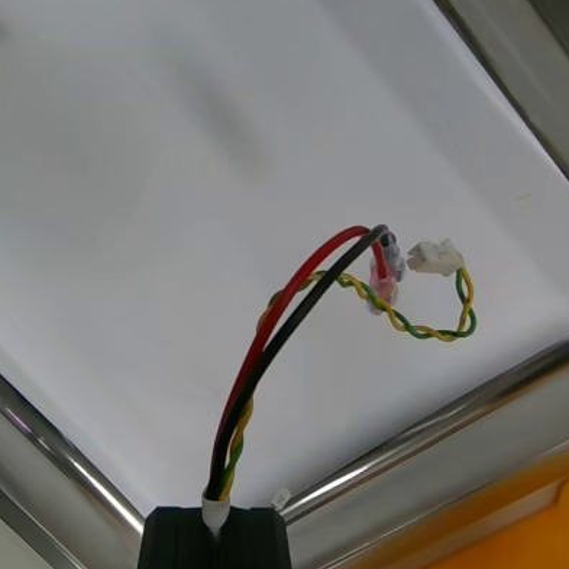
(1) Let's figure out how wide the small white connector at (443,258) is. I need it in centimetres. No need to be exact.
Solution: 1 centimeter
